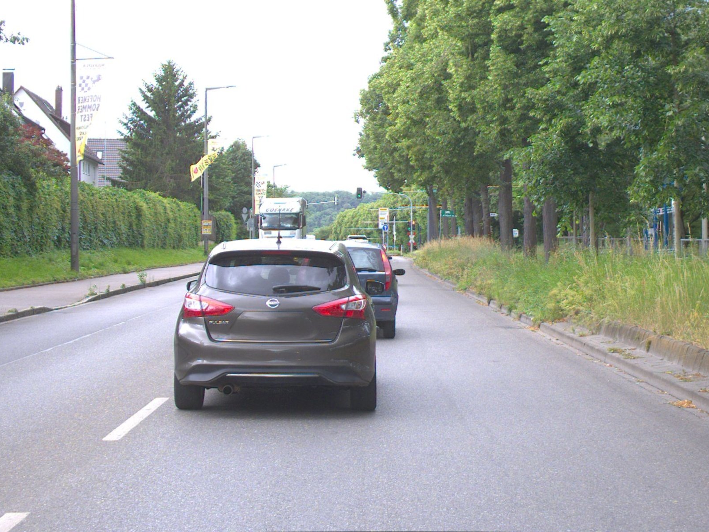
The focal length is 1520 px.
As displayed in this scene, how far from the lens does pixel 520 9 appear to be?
4154 cm

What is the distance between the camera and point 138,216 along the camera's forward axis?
245ft

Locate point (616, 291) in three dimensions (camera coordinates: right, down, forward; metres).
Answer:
(4.08, 0.40, 23.60)

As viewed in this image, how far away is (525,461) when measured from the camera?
10803 mm

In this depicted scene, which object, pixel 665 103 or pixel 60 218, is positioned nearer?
pixel 665 103

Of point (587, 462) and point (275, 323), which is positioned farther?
point (275, 323)

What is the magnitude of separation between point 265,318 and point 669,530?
5096 mm

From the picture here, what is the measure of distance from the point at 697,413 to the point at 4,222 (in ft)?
119

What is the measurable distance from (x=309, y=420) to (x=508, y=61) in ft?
89.2

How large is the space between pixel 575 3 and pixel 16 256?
18.9m

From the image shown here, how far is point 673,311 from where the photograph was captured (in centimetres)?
1891

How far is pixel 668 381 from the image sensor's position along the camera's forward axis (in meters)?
16.1

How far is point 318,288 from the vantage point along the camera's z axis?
41.5ft

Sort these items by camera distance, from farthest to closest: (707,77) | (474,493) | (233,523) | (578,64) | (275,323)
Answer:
(578,64), (707,77), (275,323), (474,493), (233,523)

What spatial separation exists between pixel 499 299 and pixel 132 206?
1550 inches

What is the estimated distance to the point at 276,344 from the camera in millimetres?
12568

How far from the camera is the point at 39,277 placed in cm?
4366

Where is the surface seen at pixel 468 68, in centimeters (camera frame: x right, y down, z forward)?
(327, -566, 4371)

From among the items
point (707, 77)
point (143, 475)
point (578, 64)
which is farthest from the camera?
point (578, 64)

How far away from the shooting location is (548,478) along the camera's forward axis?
32.6 feet

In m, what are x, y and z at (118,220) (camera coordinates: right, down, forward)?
(-10.75, -2.06, 69.42)

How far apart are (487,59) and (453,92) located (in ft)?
23.3

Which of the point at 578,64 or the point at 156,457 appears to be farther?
the point at 578,64
